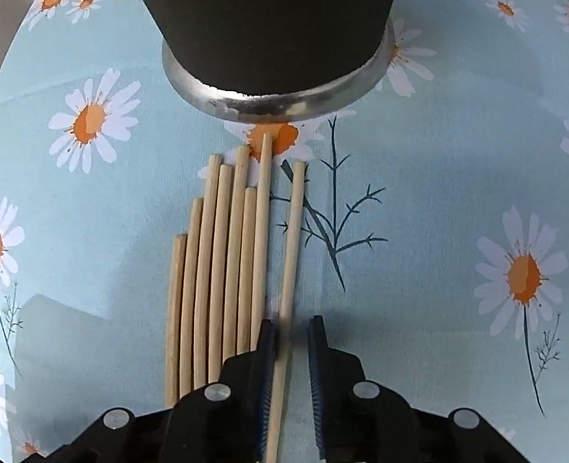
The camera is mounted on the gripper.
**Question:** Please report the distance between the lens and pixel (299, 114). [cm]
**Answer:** 13.7

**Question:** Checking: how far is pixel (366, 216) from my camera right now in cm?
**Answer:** 13.2

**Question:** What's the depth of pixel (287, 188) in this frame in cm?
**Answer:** 13.5

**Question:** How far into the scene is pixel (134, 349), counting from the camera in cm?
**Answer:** 13.0

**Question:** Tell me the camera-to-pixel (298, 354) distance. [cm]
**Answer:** 12.7

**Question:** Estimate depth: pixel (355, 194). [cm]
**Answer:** 13.4

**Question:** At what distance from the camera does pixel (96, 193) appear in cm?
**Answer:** 14.0

